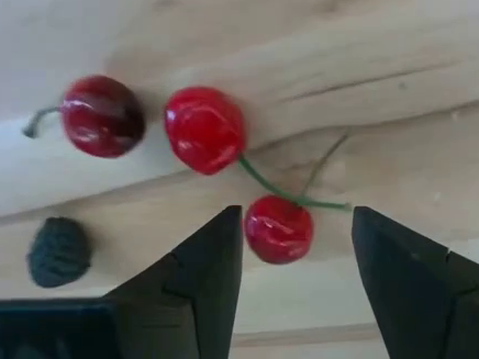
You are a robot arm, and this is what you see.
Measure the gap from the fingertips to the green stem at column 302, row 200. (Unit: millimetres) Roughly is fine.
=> about 22 millimetres
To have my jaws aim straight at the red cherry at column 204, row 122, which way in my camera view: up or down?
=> up
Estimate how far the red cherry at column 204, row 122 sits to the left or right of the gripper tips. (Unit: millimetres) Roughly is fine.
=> left: 29 millimetres
